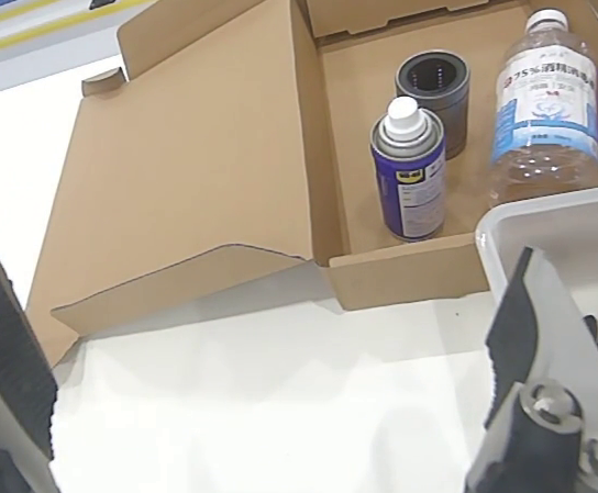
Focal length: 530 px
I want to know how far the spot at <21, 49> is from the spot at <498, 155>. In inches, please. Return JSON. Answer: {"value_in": 105.3}
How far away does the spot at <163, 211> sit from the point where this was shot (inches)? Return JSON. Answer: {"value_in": 16.4}
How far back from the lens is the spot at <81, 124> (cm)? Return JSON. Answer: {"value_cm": 55.2}
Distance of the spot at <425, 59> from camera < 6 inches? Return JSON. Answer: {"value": false}
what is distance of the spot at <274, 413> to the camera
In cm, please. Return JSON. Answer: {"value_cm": 34.9}
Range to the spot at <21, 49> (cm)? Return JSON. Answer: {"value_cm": 239.1}
